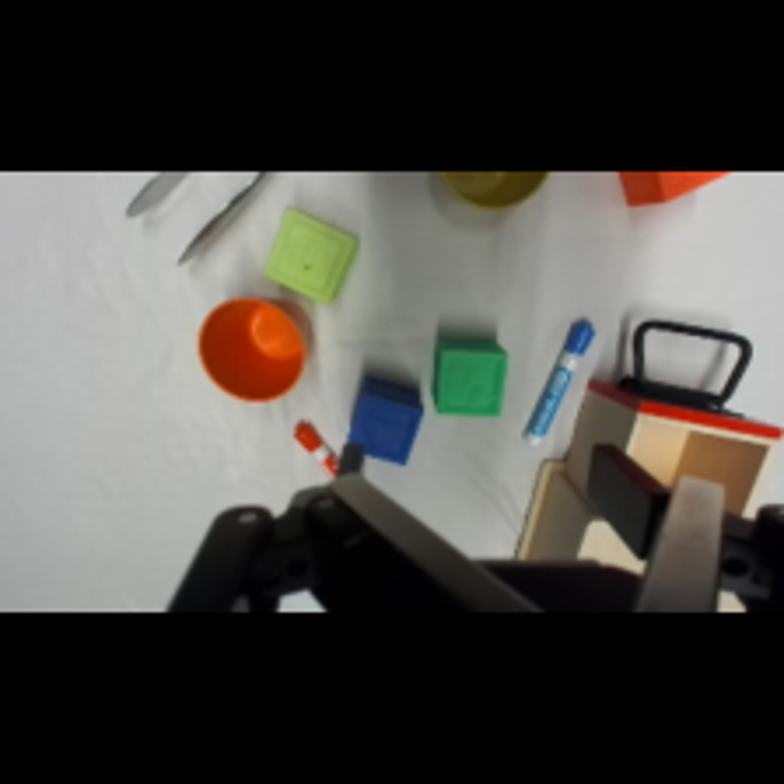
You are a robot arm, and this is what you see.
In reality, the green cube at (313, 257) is 5.5 cm wide.
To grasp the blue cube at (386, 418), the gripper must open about 5.8 cm.
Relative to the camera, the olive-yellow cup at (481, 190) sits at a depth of 34.7 cm.
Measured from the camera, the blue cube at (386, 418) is 36.6 cm away.
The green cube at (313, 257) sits 32.5 cm from the camera.
